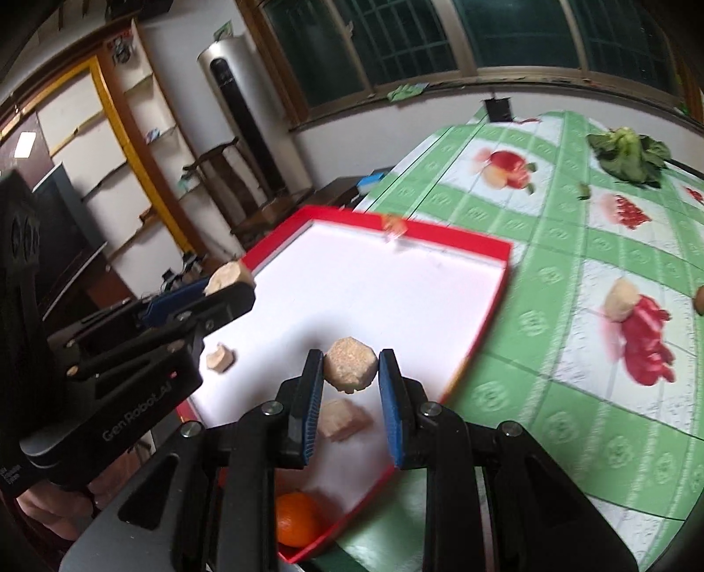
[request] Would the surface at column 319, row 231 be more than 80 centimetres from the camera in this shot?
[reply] nope
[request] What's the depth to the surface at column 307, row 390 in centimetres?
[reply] The surface at column 307, row 390 sits about 9.0 centimetres away.
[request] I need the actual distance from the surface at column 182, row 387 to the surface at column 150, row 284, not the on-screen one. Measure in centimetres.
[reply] Approximately 194.8 centimetres.
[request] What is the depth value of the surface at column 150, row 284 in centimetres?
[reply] 151.5 centimetres.
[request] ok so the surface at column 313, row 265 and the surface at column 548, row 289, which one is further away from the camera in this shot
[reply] Farther: the surface at column 313, row 265
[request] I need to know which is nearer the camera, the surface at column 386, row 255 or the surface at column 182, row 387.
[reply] Pretty sure it's the surface at column 182, row 387.
